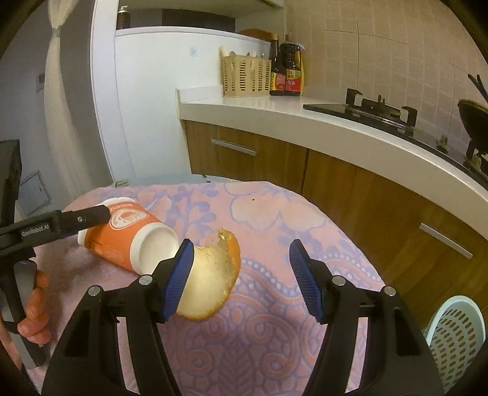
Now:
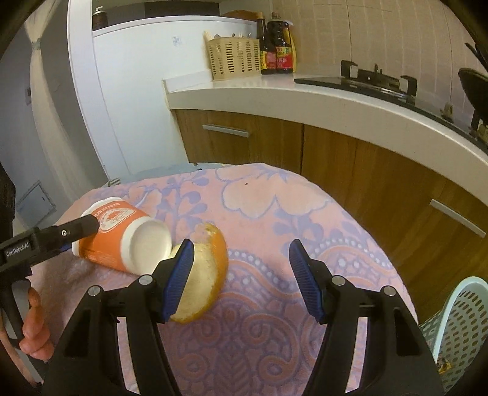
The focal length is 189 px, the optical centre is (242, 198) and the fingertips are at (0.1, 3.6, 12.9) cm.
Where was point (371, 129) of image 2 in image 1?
[370, 157]
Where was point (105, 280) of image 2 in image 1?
[111, 277]
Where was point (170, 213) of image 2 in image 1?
[180, 219]
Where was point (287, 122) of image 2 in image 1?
[293, 145]
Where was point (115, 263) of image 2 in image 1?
[122, 261]
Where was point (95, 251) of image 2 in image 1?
[103, 245]
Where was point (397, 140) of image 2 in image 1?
[393, 169]
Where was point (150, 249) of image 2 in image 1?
[158, 253]
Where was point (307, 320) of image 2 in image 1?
[307, 322]
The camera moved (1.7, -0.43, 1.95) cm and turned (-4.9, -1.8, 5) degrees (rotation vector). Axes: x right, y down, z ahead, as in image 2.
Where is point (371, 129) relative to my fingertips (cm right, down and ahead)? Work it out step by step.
Same point in image 1: (370, 157)
Lens distortion: too large to triangulate
Depth by eye: about 18.6 cm
Right of the camera: about 16.4 cm
Down from the camera: about -8.8 cm
From the fingertips = (right, down, depth) - fingertips = (16.4, -8.8, 18.6) - (0.1, 3.6, 12.9) = (16.3, -12.4, 5.7) cm
Is that point where the fingertips would close? no
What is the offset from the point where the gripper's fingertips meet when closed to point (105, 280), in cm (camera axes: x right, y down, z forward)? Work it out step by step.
Same point in image 1: (111, 277)
Lens distortion: too large to triangulate
Depth by eye: about 15.1 cm
Right of the camera: about -15.0 cm
Down from the camera: about 9.1 cm
From the fingertips = (right, down, depth) - fingertips = (-15.0, 9.1, 15.1) - (0.1, 3.6, 12.9) = (-15.1, 5.5, 2.2) cm
Is that point where the fingertips would close? no
